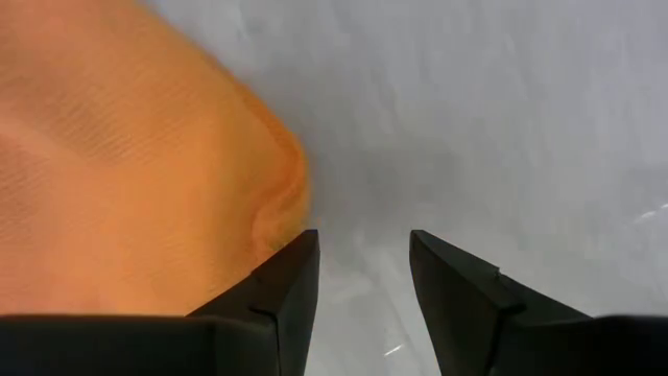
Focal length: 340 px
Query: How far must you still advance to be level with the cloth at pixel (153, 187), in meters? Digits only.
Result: 0.005
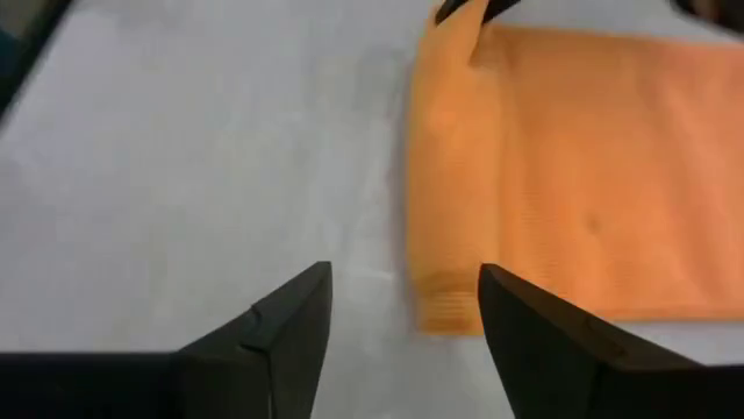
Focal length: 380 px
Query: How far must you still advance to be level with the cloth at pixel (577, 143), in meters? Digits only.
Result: 0.099
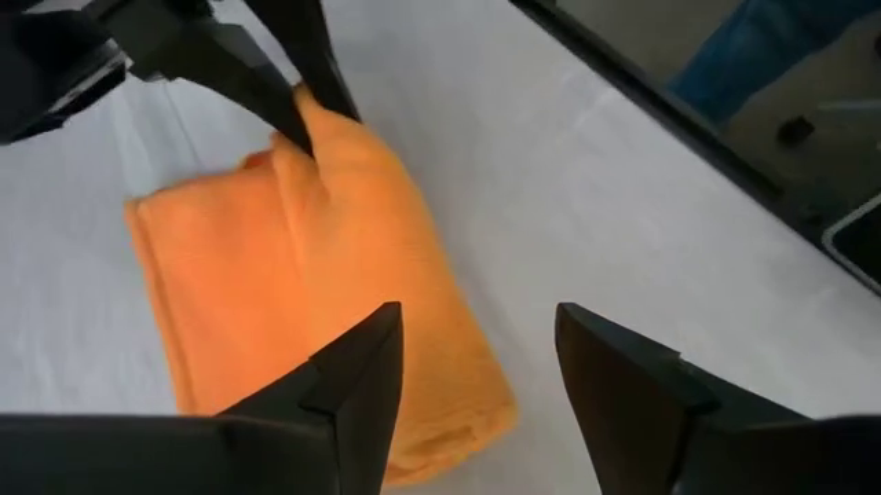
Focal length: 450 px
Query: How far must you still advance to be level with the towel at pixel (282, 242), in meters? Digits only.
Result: 0.087
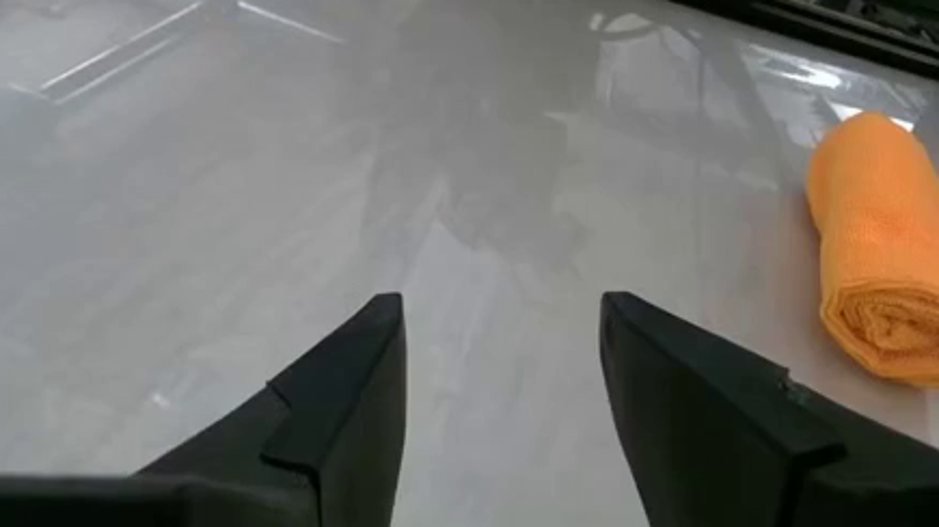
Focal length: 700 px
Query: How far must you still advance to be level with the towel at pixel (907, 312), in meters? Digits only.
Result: 0.125
